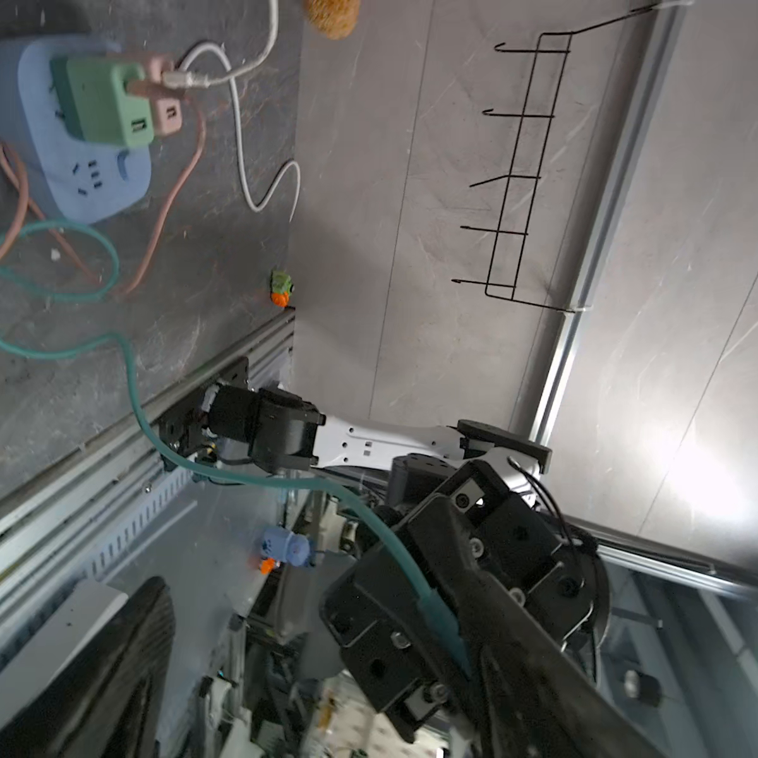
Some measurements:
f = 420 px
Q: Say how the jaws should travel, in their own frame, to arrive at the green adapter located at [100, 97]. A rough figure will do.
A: 5 inches to the left, 4 inches up, 8 inches forward
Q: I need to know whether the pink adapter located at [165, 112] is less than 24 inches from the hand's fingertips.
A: Yes
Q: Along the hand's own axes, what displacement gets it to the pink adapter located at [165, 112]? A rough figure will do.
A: 4 inches to the left, 4 inches up, 10 inches forward
